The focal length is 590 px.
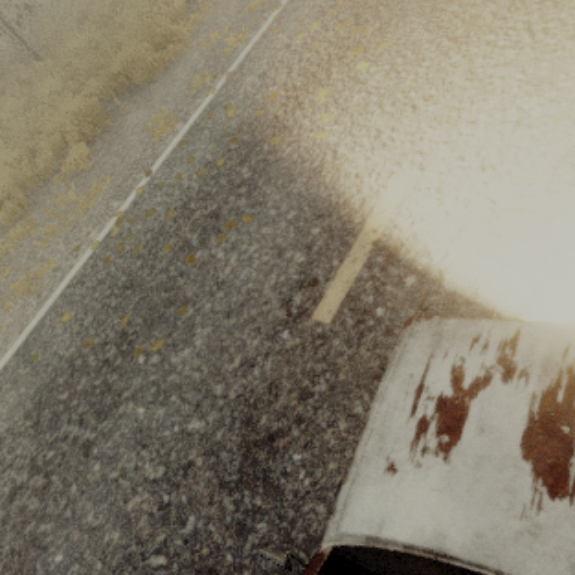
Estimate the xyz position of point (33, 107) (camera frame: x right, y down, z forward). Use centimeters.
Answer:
(-520, -369, 1111)

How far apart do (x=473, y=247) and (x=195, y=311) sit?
2.37 m

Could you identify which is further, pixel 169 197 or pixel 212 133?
pixel 212 133

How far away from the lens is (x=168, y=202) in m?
6.68

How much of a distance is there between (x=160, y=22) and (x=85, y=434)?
7735 millimetres

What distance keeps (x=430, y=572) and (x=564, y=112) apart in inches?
145

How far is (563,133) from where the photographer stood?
4641 millimetres

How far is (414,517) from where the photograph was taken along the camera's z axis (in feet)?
8.51

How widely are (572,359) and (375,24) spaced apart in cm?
528

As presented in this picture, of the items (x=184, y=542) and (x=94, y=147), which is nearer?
(x=184, y=542)

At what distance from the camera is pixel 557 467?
246cm

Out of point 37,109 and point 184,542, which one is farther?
point 37,109

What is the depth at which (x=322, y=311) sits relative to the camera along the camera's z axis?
464 centimetres

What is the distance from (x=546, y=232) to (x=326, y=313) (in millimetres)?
1596

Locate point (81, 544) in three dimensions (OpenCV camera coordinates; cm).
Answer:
(-154, 188, 438)

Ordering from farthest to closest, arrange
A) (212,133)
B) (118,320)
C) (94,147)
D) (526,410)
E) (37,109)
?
1. (37,109)
2. (94,147)
3. (212,133)
4. (118,320)
5. (526,410)

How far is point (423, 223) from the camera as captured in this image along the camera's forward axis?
4.71 m

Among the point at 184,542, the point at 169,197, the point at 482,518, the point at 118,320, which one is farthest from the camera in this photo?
the point at 169,197

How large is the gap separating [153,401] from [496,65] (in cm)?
421

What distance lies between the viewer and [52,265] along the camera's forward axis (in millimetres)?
7355

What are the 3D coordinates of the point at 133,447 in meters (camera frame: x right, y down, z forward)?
(-1.25, 1.25, 4.70)

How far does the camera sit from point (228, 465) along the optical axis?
422 cm

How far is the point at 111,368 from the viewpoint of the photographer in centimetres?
539
